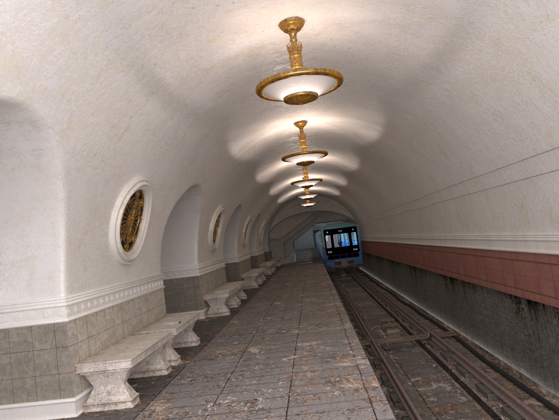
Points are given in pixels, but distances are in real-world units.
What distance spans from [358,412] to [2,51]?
3.92 meters

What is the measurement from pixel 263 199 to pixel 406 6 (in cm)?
1490

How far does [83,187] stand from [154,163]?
5.94ft

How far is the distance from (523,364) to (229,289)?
6394 millimetres

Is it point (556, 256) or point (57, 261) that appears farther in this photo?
point (556, 256)

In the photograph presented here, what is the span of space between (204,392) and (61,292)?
73.2 inches

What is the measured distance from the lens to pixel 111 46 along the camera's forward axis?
14.1 feet

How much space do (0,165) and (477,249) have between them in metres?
7.56

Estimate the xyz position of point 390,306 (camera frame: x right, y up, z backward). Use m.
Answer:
(3.62, -3.14, -15.77)

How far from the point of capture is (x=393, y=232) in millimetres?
17151

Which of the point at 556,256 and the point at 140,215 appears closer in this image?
the point at 556,256

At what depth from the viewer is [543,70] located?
15.2 feet

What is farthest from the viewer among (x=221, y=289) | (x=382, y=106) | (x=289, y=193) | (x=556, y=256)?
(x=289, y=193)

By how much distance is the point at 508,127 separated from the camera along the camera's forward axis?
5.96 meters

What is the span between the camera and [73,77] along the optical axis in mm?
4181

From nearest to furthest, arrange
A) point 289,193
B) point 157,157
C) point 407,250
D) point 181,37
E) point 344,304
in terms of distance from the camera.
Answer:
1. point 181,37
2. point 157,157
3. point 407,250
4. point 344,304
5. point 289,193

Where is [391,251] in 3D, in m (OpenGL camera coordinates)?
(4.24, -1.57, -18.39)

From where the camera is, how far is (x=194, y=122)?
285 inches

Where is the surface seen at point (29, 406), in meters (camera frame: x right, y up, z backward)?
(-2.59, -2.03, -5.01)

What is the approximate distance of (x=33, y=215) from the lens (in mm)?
4998

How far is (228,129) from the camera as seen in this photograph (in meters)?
8.76

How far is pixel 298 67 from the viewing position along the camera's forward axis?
5.48 m

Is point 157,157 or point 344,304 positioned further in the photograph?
point 344,304
